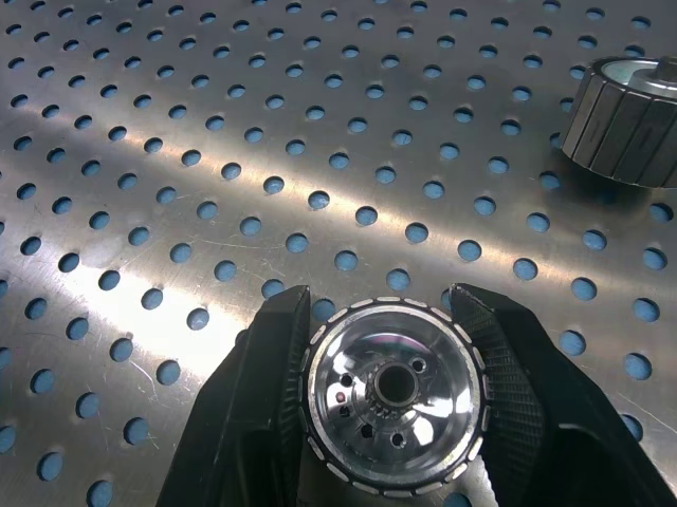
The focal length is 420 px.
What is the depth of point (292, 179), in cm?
13.6
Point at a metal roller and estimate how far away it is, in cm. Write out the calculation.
Position in the image: (394, 396)
Endpoints: (304, 397), (485, 397)
Size in the image = 485 - 304 = 181 px
Physical size ≈ 3.5 cm
Distance = focal length × physical size / size in the image = 420 × 3.5 / 181 = 8.1 cm
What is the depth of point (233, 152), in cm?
14.2
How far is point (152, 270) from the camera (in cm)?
12.4
